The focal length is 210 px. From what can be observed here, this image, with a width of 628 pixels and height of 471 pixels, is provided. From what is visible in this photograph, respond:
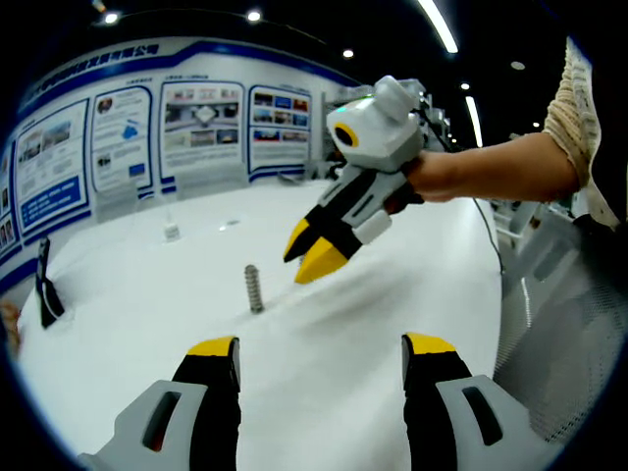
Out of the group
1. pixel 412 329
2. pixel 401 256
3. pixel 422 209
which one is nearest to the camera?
pixel 412 329

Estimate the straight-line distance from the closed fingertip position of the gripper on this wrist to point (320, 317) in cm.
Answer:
10.7

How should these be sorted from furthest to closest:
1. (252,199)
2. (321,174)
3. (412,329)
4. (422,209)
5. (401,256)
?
(321,174) > (252,199) > (422,209) > (401,256) > (412,329)

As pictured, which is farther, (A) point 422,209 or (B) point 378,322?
(A) point 422,209

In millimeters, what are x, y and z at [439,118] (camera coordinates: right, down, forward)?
(1870, -1876, 2383)

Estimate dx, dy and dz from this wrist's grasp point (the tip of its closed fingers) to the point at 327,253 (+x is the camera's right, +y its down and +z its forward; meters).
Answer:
(0.005, -0.047, 0.060)

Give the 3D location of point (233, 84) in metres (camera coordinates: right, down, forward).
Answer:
(-0.910, -1.684, 1.650)

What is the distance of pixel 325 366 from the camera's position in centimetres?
15.9

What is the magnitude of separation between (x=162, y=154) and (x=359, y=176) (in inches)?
82.82

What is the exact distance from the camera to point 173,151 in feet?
4.99

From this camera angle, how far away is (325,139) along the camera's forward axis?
280.1 centimetres

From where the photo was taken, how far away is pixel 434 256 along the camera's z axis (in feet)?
1.17

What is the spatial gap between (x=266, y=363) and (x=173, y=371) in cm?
9.4

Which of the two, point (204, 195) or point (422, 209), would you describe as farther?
point (204, 195)

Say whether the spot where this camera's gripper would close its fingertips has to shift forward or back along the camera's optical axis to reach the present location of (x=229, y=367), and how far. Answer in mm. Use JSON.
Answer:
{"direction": "back", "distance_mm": 43}

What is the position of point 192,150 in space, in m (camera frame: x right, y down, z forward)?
(-1.237, -0.894, 1.663)

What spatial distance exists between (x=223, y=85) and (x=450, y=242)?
7.876 feet

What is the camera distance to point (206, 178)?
3.149 feet

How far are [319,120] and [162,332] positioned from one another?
3053mm

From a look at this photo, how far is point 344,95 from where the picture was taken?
2400mm

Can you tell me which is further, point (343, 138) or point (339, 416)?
point (343, 138)

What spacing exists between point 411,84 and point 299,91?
1.42 m

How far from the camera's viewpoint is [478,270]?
0.30 meters

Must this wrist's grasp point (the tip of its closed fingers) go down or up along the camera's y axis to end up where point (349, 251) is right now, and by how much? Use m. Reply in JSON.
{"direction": "up", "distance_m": 0.049}

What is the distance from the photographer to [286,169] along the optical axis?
99.49 inches

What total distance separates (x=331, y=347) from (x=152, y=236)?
52.6cm

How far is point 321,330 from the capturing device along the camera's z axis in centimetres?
20.1
